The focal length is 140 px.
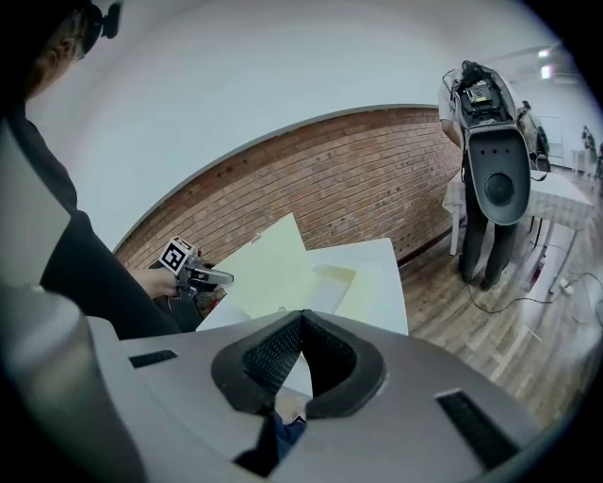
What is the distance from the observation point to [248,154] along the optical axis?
79.6 centimetres

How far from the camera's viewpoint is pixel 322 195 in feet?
3.156

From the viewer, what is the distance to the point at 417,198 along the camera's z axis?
108.4 cm

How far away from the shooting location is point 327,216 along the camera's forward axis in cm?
101.7

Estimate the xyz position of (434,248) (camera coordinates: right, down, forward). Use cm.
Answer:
(146.9, 8.7, 126.3)

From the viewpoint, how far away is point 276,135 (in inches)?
29.11

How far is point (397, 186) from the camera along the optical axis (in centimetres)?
101.6

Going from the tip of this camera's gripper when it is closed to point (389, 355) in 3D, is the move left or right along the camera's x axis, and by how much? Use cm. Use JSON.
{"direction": "right", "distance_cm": 4.1}

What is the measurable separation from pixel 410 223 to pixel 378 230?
385mm

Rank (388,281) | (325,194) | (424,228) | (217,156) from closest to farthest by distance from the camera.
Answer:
(388,281) < (217,156) < (325,194) < (424,228)

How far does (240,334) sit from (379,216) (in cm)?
123.6

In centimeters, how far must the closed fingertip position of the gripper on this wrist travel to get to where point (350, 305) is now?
34.2

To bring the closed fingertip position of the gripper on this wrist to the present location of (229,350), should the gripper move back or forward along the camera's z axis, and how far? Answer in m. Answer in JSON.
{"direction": "back", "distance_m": 0.060}

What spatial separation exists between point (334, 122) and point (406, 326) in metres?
1.143

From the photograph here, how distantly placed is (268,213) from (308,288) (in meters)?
0.616

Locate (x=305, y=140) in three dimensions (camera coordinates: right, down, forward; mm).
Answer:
(13, -658, 818)

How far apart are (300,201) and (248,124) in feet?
1.869

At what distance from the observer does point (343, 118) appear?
790mm

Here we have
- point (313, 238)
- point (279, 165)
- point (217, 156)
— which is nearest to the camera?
point (217, 156)

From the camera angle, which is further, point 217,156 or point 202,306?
point 202,306

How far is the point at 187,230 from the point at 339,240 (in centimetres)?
117.1

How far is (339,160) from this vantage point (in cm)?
89.4

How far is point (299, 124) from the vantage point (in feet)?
2.312

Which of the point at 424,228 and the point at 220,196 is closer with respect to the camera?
the point at 220,196

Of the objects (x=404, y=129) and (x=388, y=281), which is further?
(x=404, y=129)

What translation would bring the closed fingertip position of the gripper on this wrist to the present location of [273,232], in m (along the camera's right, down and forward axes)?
(-0.087, -0.079, 0.335)

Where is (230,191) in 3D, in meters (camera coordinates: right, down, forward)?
(-0.486, -0.324, 0.858)
